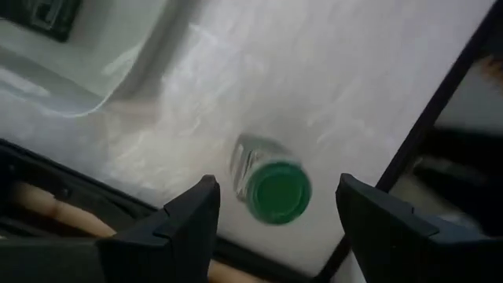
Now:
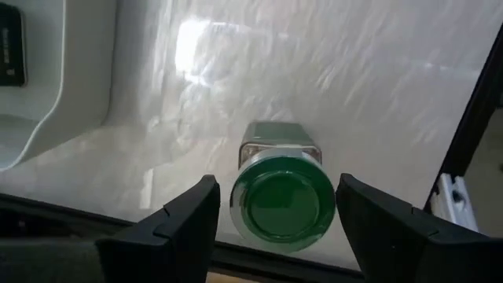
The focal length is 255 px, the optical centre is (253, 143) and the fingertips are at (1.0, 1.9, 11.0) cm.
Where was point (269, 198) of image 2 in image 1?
[271, 188]
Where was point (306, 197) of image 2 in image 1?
[295, 190]
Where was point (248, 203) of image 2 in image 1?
[257, 191]
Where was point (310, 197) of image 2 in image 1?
[297, 190]
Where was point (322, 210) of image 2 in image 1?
[302, 198]
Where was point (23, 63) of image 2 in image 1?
[73, 24]
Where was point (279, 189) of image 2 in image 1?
[277, 183]
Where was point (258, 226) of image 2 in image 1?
[262, 204]
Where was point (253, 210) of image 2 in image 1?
[259, 195]
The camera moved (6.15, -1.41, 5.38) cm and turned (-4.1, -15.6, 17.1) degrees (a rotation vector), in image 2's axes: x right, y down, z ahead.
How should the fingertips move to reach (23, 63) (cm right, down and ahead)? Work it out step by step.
Same point in image 1: (73, 24)
Lens distortion: small
With the camera's turn undone = (73, 24) rotated by (4.1, 15.6, -17.1) degrees = (134, 63)
Disparity in x = 134 - 23 = 111 px
Pixels from centre = 134 - 253 = -119 px
Depth = (focal length × move right - pixels from centre × move ahead) / disparity = (255 × 6.15 - (-119) × 5.38) / 111 = (1568.25 - (-640.22)) / 111 = 2208.47 / 111 = 19.9 cm
Right of the camera ≈ -18.2 cm
Down from the camera ≈ -6.4 cm
Offset = (right, down, depth) - fingertips = (-18.2, -6.4, 19.9) - (1.0, 1.9, 11.0) = (-19.2, -8.3, 8.9) cm
Would closing now pinch that exact spot? no
